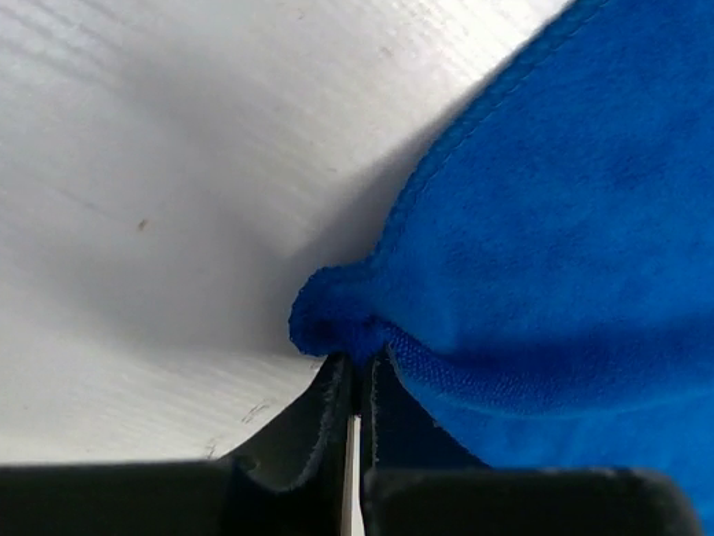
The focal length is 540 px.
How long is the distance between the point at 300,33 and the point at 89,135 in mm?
45

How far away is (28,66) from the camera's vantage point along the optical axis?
0.097m

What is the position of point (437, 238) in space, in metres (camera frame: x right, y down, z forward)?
(0.020, -0.007, 0.135)

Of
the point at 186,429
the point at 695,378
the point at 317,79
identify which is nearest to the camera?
the point at 317,79

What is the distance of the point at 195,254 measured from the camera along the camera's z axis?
0.124 meters

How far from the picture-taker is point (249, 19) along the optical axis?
99mm

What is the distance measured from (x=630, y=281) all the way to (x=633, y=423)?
0.244ft

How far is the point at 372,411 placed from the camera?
9.5 cm

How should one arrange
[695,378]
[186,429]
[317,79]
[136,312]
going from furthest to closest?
[695,378], [186,429], [136,312], [317,79]

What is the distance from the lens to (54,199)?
0.111 meters

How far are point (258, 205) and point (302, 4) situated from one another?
42mm

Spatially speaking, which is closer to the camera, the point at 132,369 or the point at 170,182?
the point at 170,182

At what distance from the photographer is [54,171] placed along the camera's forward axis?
4.23 inches

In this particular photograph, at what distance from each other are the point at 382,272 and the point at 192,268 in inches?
1.77

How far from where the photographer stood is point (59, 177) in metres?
0.108

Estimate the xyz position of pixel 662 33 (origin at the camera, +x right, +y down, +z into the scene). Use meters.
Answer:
(0.070, -0.053, 0.116)

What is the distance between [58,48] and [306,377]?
0.319ft

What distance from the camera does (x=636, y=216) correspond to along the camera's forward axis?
143 millimetres

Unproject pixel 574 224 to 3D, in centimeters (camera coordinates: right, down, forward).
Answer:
(5.9, -1.2, 14.1)

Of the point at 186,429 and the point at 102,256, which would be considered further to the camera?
the point at 186,429

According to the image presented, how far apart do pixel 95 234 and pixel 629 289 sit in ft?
0.481

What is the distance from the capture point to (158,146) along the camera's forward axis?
0.357ft

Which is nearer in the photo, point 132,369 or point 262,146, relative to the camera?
point 262,146
